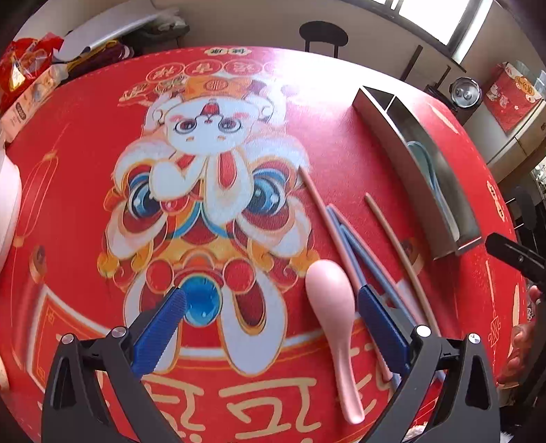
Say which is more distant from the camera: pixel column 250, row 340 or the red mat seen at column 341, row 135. the red mat seen at column 341, row 135
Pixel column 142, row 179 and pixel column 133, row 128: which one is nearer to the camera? pixel column 142, row 179
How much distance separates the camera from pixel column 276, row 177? roughly 20.3 centimeters
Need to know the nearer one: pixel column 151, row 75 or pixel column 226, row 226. pixel column 226, row 226
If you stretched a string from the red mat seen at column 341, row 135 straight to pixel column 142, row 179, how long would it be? roughly 24.0 centimeters
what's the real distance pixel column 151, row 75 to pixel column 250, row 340 roughly 43.1 centimeters
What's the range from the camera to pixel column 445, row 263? roughly 19.4 centimeters
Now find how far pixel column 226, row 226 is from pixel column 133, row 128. roughly 18.9 centimeters
